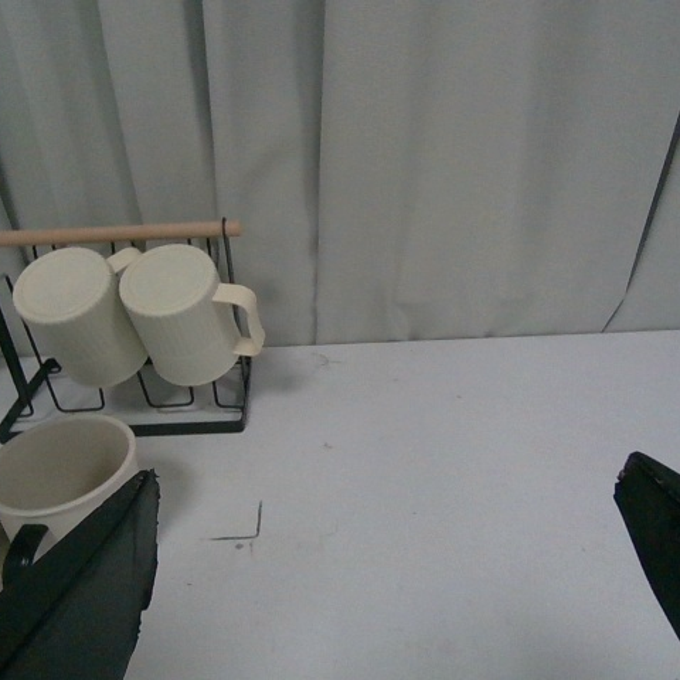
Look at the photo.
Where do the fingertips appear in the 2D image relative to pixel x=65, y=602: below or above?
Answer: Above
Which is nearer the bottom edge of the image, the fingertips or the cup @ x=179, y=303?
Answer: The fingertips
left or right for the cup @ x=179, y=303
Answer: Left
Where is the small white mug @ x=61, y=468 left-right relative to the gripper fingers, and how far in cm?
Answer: Left by 19.6 cm
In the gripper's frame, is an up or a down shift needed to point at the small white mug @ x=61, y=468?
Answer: Down
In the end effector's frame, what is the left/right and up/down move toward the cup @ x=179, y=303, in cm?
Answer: Left by 11.2 cm and down by 11.0 cm
